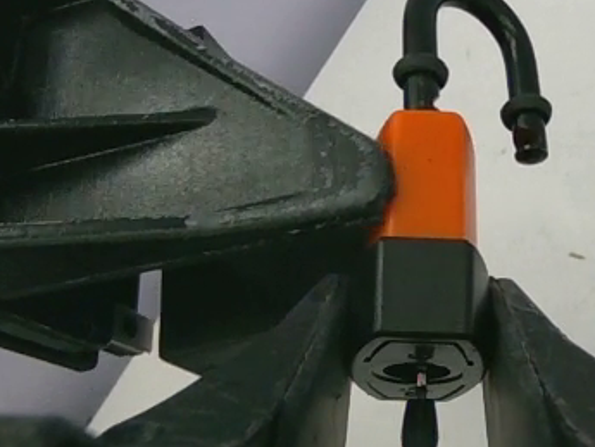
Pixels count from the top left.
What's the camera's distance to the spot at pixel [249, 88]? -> about 13.3 centimetres
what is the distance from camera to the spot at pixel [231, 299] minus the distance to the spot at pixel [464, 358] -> about 6.2 centimetres
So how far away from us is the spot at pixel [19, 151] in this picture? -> about 14.3 centimetres
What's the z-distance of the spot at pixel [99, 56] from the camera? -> about 15.0 centimetres
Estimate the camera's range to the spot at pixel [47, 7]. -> about 16.0 centimetres
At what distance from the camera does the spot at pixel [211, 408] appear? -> about 8.4 centimetres
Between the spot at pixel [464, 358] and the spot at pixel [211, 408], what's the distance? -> about 4.8 centimetres
